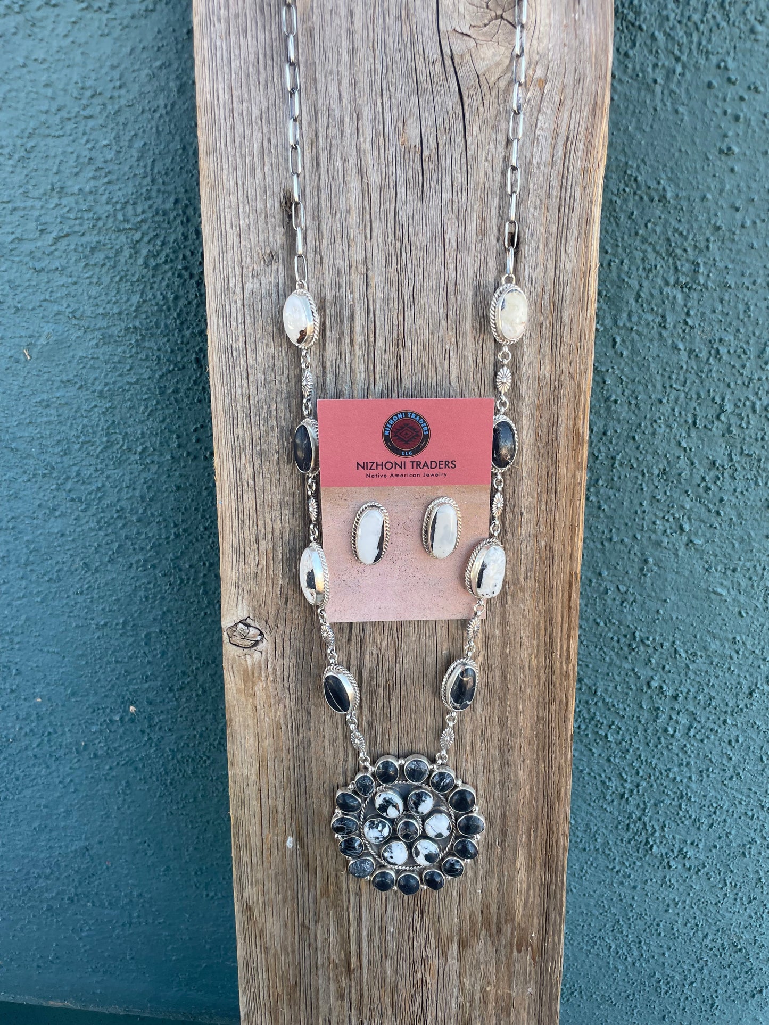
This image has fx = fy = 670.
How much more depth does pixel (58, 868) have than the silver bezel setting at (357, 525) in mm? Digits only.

122

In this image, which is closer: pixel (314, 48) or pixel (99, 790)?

pixel (314, 48)

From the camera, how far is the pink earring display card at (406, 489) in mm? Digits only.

255

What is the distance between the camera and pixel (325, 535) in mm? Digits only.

258

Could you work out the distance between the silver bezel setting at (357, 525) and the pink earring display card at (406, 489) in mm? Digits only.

23

